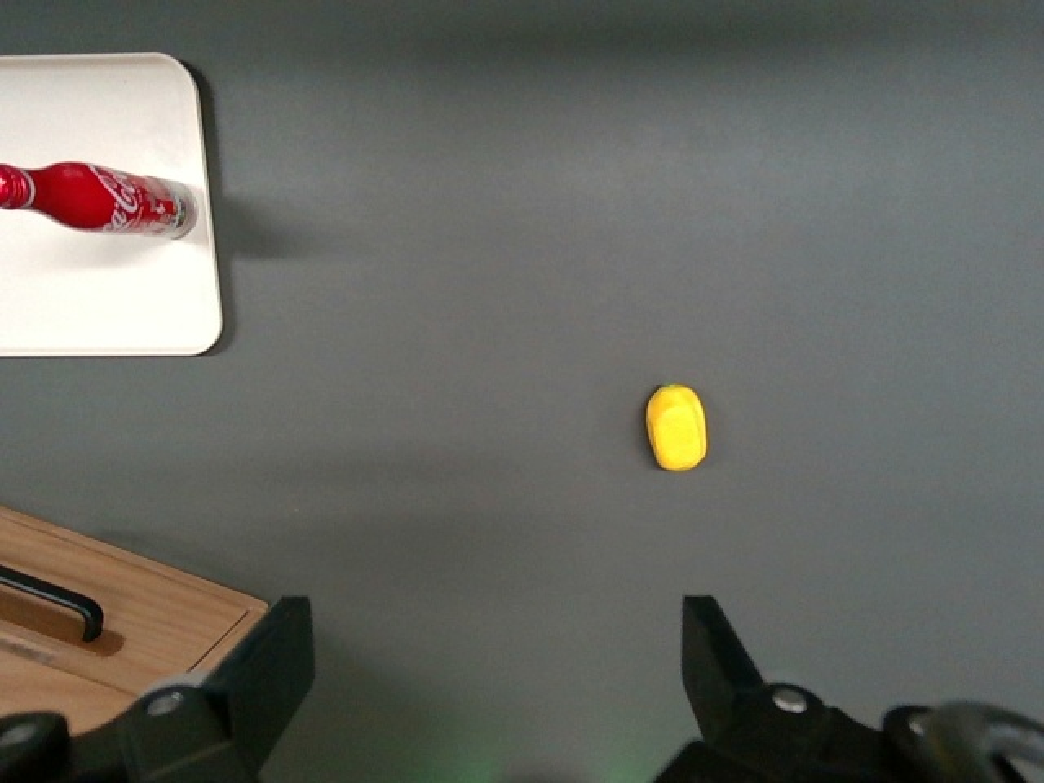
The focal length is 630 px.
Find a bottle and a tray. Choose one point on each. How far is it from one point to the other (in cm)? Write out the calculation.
Bottle: pixel (101, 199), depth: about 46.5 cm
Tray: pixel (98, 304), depth: about 59.7 cm
Gap in the image plane: about 11.1 cm
Depth gap = 59.7 - 46.5 = 13.2 cm
Straight-line distance = sqrt(gap in the image plane^2 + depth gap^2) = sqrt(11.1^2 + 13.2^2) = 17.2 cm
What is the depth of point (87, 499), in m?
0.637
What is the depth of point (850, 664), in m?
0.634
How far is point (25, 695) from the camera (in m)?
0.452
